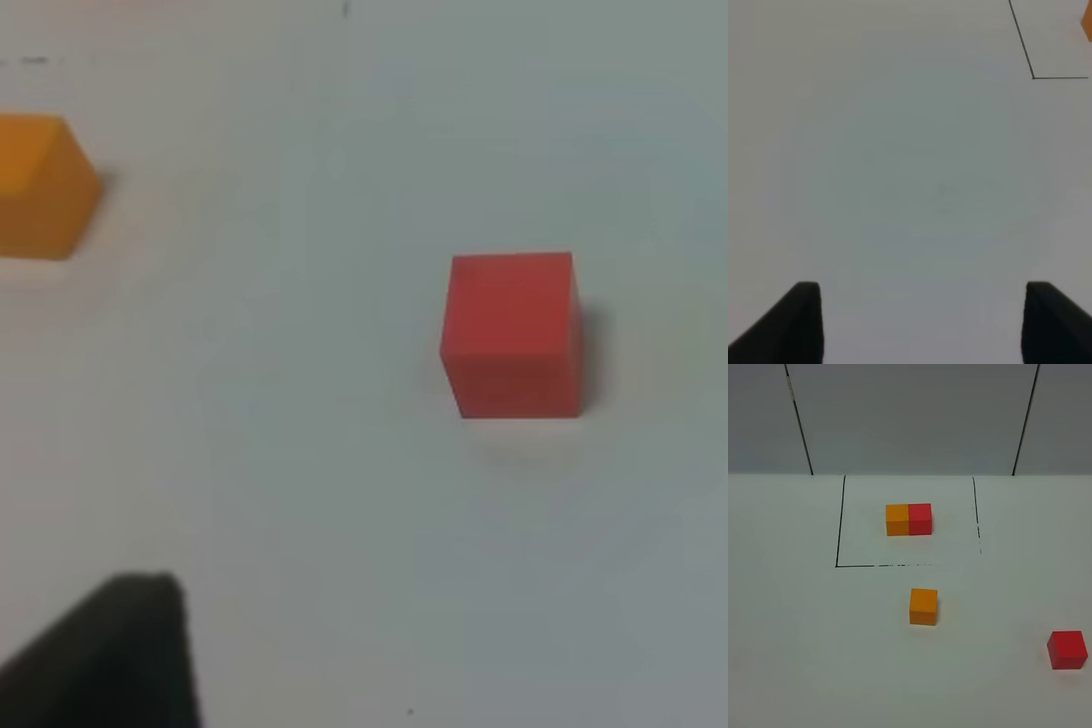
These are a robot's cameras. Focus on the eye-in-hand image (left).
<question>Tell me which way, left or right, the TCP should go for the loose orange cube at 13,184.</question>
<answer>left</answer>
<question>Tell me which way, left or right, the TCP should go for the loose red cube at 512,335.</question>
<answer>left</answer>
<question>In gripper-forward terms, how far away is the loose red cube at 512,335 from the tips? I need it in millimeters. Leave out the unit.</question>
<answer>262</answer>
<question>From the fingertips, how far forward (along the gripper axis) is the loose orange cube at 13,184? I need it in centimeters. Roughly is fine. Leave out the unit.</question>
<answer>35</answer>
